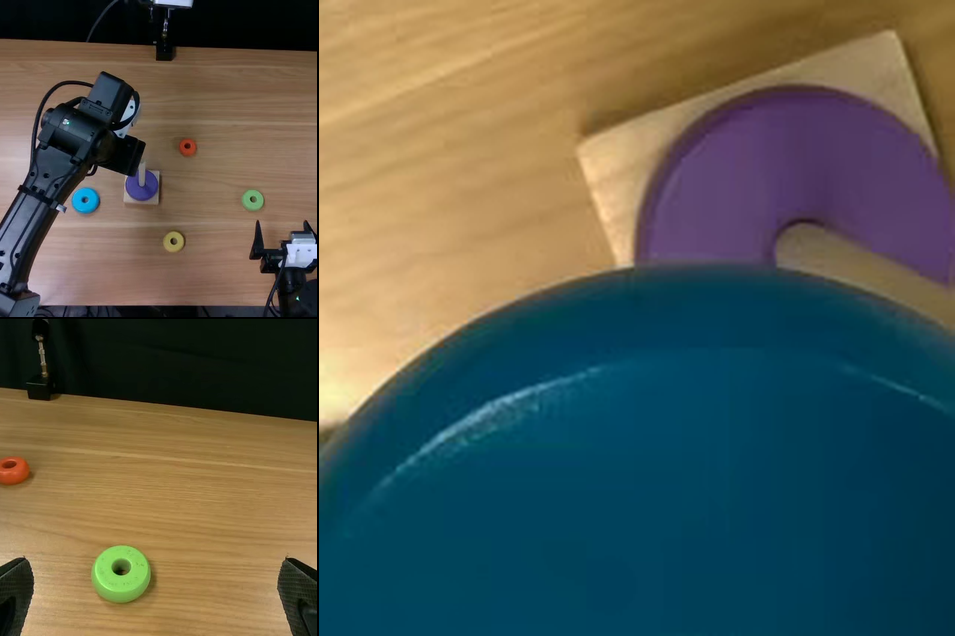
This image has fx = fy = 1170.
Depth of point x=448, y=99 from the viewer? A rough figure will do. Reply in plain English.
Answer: It's about 295 millimeters away.
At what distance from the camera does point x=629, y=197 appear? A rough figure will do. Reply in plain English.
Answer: That's 282 millimeters.
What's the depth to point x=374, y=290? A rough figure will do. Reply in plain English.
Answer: Roughly 302 millimeters.
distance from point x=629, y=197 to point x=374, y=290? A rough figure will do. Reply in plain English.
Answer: About 72 millimeters apart.
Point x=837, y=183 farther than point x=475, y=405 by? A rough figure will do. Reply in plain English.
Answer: Estimated 193 millimeters.
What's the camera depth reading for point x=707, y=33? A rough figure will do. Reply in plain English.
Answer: Roughly 296 millimeters from the viewpoint.
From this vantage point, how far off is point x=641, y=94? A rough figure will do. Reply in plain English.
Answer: It's roughly 298 millimeters from the lens.
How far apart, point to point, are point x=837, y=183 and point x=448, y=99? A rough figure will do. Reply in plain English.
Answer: Approximately 101 millimeters.
